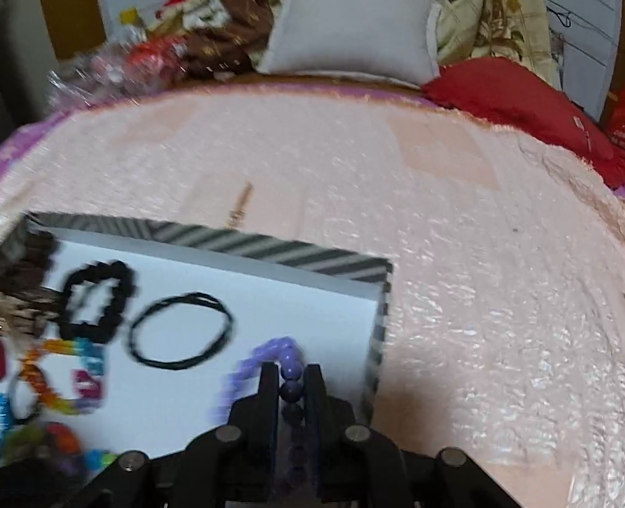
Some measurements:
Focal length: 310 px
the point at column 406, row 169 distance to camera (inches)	10.9
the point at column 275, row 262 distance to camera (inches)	6.8
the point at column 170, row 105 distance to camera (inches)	17.0
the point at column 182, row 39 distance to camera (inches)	25.4
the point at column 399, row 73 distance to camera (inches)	22.8
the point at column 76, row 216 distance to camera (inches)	7.5
